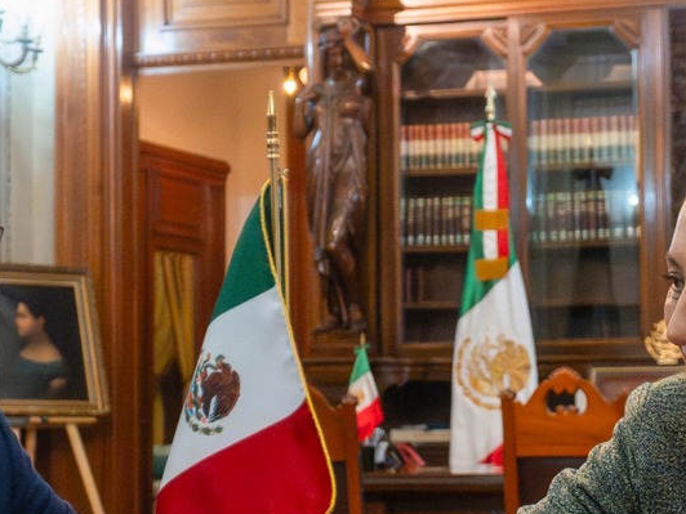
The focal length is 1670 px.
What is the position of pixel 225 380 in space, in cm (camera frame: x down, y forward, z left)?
(10, 134, 9)

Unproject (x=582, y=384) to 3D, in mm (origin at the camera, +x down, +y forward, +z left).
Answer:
(309, 4031, -580)

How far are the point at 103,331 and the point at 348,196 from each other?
1353 millimetres

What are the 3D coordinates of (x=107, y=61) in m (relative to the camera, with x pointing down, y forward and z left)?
(-0.83, 7.18, 1.00)

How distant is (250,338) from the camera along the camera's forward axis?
1337 mm

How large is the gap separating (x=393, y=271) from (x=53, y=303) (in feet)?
4.50

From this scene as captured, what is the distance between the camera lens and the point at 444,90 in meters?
6.62

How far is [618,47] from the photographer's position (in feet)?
21.1

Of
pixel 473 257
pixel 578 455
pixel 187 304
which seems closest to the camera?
pixel 578 455

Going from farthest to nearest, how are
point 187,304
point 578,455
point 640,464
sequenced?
point 187,304
point 578,455
point 640,464

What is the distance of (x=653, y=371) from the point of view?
5.97 meters

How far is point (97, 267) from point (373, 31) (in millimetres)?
1554

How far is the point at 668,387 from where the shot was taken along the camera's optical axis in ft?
6.56

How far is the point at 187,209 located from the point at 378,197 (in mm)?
2406

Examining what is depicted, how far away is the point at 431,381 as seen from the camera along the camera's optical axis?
6.55 meters

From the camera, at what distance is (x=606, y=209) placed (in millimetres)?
6371

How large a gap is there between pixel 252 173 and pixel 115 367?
236 centimetres

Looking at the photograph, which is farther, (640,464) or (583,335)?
(583,335)

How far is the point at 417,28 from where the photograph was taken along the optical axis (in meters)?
6.63

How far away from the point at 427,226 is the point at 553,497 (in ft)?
15.0

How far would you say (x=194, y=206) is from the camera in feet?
29.2

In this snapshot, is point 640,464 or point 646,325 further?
point 646,325

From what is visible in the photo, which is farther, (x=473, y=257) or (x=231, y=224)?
(x=231, y=224)
